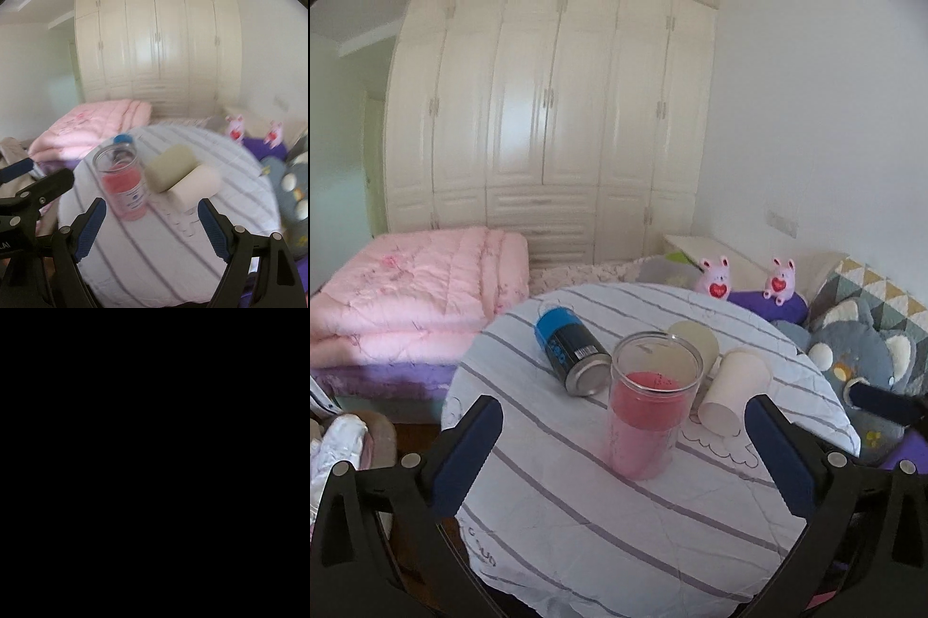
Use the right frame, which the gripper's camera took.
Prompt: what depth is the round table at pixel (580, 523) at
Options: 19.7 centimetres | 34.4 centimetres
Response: 19.7 centimetres

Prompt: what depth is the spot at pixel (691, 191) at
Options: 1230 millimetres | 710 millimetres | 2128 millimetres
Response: 2128 millimetres

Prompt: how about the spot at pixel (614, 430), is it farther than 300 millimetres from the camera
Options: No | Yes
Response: No

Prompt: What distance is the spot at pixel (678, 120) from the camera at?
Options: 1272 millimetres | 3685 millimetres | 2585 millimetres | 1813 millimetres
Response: 1813 millimetres

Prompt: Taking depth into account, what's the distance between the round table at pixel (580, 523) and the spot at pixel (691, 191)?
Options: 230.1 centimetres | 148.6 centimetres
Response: 230.1 centimetres

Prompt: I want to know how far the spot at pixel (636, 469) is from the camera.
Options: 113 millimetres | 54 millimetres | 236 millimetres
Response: 236 millimetres

